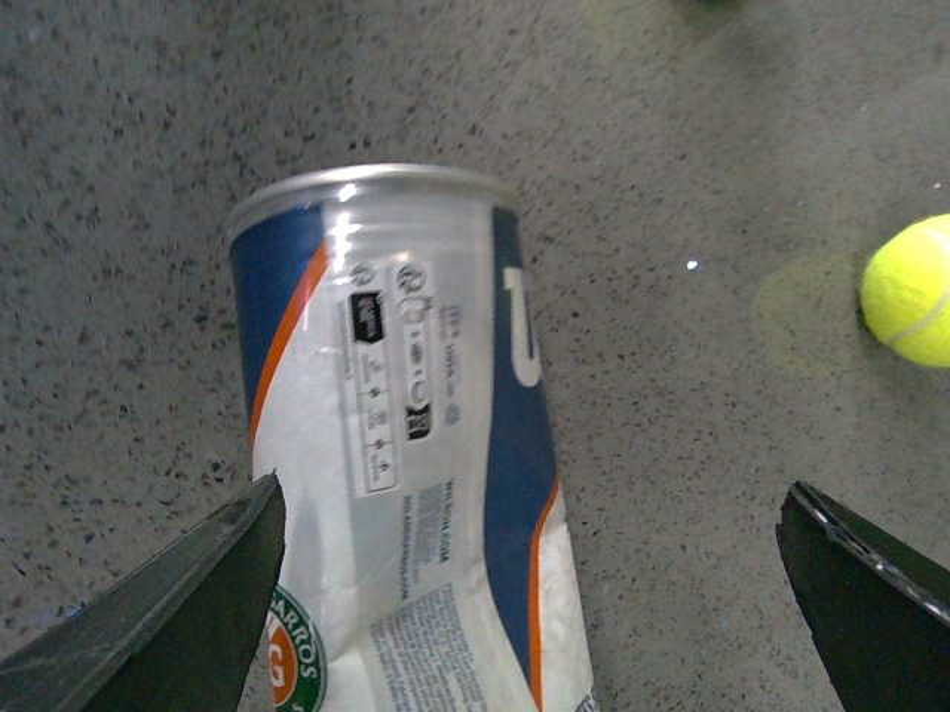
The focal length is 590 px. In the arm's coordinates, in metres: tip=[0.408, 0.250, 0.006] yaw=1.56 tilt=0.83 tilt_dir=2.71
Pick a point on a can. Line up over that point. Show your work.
Can: at (426, 597)
Going straight down, the gripper lands at: (451, 493)
Offset right in the image ≈ -0.004 m
Offset up in the image ≈ -0.022 m
Image right, in the arm's axes = (cos(yaw), sin(yaw)) = (cos(1.56), sin(1.56)) = (0.011, 1.000)
Image up, in the arm's axes = (-sin(yaw), cos(yaw)) = (-1.000, 0.011)
Move = offset right × image right + offset up × image up = -0.004 × (0.011, 1.000) + (-0.022) × (-1.000, 0.011) = (0.022, -0.004) m
Goal = tip + move = (0.408, 0.250) + (0.022, -0.004) = (0.430, 0.246) m
Distance to move = √(0.022² + (-0.004)²) = 0.022 m
Lined up before moving (within 0.02 m)? 0.022 ≥ 0.02, so no
